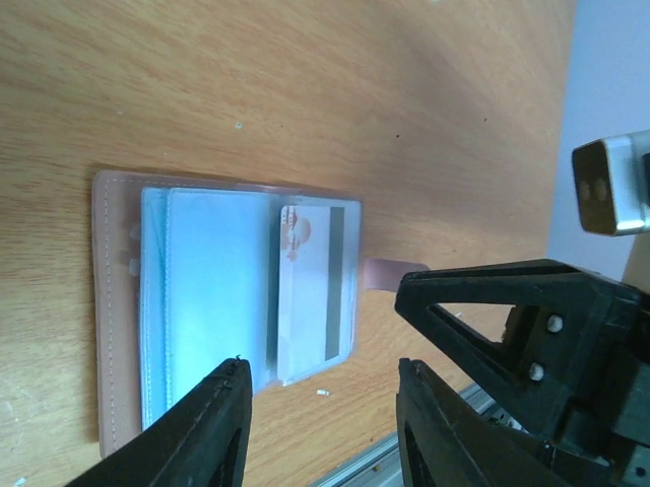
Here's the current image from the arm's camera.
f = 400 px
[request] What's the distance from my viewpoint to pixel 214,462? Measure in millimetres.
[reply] 77 mm or so.
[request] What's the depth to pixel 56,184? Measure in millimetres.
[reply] Roughly 128 mm.
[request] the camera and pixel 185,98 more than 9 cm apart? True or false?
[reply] True
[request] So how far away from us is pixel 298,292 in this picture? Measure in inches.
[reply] Looks like 8 in.
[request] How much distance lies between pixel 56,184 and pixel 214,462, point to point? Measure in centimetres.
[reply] Estimated: 10 cm.
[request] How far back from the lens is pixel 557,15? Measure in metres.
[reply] It's about 0.58 m away.
